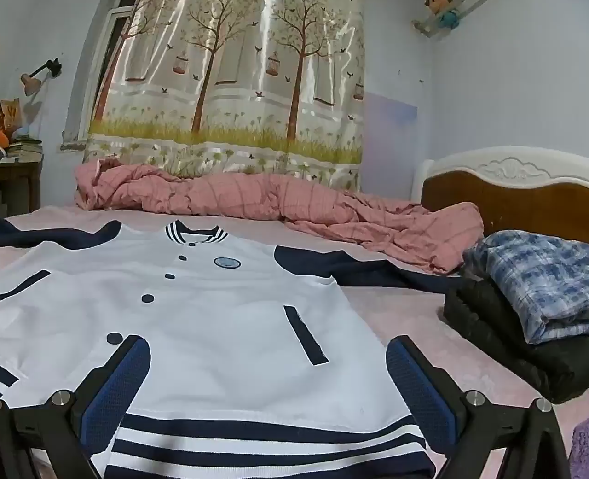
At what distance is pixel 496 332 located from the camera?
310 mm

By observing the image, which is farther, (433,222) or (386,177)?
(386,177)

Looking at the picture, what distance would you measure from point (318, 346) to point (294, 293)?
0.559 ft

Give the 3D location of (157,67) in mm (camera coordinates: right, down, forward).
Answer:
(-703, -934, 1178)

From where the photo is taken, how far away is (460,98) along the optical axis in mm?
1331

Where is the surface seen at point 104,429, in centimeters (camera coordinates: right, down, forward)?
(-5.6, 5.7, 5.6)

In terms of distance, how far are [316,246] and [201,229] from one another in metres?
0.366

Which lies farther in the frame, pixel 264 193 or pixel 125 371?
pixel 264 193

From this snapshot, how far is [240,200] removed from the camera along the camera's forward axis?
116.1 cm

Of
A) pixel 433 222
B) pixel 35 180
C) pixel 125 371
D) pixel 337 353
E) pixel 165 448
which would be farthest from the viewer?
pixel 35 180

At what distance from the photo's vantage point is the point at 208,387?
0.197m

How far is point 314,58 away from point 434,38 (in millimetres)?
1018

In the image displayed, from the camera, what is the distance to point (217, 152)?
4.310 ft

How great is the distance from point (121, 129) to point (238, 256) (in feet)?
3.595

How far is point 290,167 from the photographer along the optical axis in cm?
144.6

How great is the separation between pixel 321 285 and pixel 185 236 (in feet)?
1.436

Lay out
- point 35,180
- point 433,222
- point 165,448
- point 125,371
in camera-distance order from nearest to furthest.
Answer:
point 125,371, point 165,448, point 433,222, point 35,180

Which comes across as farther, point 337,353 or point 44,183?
point 44,183

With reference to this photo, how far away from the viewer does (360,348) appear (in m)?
0.296

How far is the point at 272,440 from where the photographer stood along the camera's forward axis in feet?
0.498

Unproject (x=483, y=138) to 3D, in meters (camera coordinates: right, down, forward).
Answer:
(1.007, -0.537, 1.180)

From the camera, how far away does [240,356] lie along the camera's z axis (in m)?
0.260

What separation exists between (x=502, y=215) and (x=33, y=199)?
2.493m
